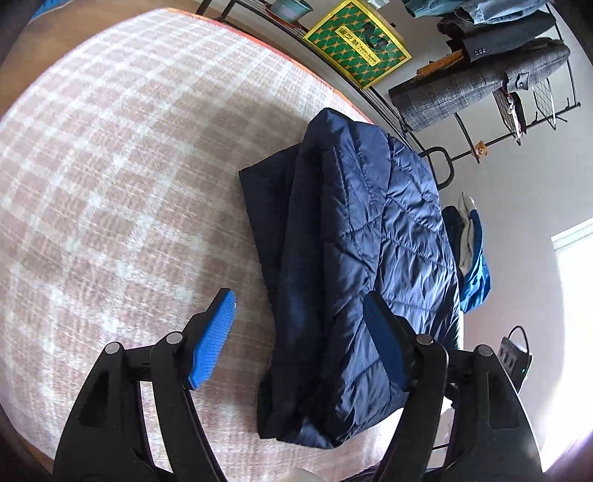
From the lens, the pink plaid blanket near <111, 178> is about 13.8 cm away.
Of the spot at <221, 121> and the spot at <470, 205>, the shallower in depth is the spot at <221, 121>.
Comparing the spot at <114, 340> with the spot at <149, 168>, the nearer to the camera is the spot at <114, 340>.
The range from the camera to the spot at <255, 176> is 20.9 cm.
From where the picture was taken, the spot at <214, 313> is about 8.7 cm away.
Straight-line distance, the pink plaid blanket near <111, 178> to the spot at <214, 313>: 15.2 cm.
